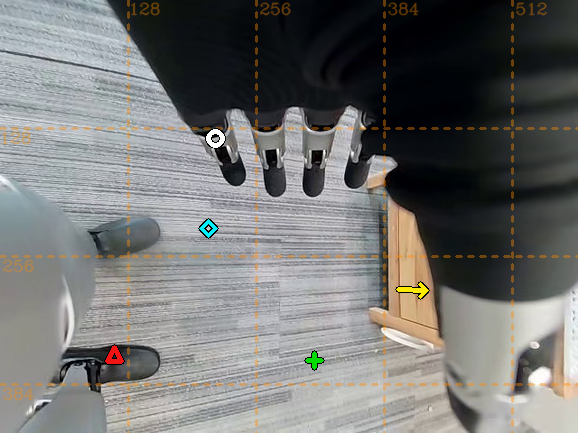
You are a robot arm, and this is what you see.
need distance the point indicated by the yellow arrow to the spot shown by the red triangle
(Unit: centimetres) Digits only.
61.4
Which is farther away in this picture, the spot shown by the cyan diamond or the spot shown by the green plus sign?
spot shown by the green plus sign
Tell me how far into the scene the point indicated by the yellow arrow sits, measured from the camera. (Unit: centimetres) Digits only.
58.9
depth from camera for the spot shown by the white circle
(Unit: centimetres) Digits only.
12.5
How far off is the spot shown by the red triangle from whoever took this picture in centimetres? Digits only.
51.7
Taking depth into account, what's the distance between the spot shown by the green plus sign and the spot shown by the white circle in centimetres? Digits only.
70.7
